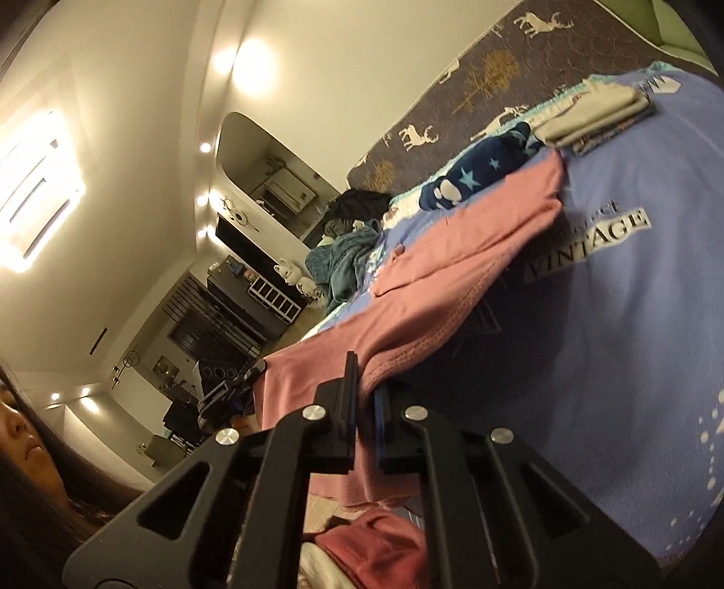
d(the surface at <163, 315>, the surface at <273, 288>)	261cm
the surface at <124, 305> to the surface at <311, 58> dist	482cm
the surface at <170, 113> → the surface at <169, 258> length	305cm
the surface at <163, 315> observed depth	465cm
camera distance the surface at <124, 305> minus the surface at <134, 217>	103cm
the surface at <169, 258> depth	414cm
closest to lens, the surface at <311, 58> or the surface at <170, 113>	The surface at <311, 58>
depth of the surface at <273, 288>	469cm
